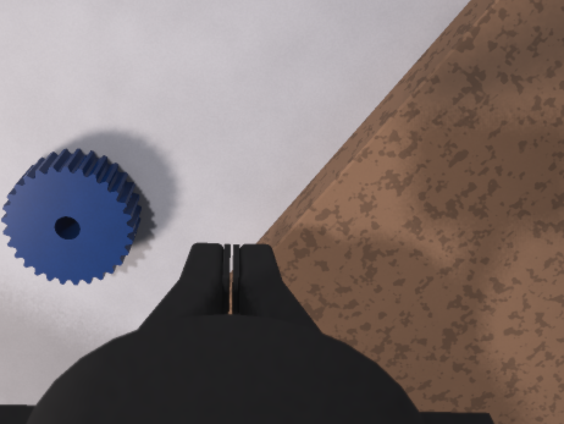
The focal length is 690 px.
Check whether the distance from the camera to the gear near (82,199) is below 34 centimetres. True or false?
true

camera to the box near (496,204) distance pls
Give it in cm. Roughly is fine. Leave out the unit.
25

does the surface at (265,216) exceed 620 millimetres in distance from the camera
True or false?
false

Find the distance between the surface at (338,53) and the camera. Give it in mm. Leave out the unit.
251

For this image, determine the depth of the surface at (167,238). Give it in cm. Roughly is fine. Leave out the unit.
28

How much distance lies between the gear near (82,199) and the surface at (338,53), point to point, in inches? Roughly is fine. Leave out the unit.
4

